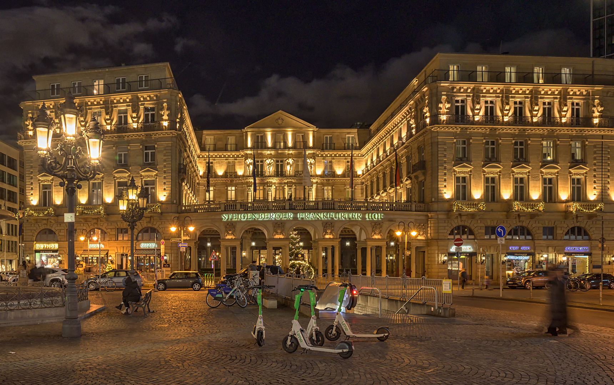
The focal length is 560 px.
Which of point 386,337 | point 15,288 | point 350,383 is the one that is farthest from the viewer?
point 15,288

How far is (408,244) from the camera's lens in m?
52.3

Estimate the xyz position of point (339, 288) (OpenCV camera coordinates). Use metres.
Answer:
(0.96, 2.84, 16.33)

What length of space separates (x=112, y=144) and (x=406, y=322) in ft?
141

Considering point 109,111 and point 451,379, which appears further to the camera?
point 109,111

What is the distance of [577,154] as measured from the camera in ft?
166

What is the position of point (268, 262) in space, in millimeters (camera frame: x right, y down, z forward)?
(-3309, 6074, 48312)

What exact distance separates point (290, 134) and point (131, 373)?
215ft

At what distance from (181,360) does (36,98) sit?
51870 mm

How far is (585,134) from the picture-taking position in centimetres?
5050

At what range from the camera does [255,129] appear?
74062 mm

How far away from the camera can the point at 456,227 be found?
49.3 meters

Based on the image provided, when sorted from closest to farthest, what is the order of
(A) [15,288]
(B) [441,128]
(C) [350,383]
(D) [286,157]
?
1. (C) [350,383]
2. (A) [15,288]
3. (B) [441,128]
4. (D) [286,157]

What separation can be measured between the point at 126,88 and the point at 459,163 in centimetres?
3249

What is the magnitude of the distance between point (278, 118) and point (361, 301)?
52.6 m

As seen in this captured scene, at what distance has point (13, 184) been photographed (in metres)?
79.8

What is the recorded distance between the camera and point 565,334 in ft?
48.5

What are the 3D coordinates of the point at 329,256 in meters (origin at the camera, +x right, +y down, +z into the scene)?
(2.00, 5.75, 49.78)

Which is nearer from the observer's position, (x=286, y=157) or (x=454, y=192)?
(x=454, y=192)

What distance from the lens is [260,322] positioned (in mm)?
12742

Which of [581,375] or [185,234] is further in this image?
[185,234]

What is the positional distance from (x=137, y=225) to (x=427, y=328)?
40690 millimetres

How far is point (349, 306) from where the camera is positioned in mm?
14500
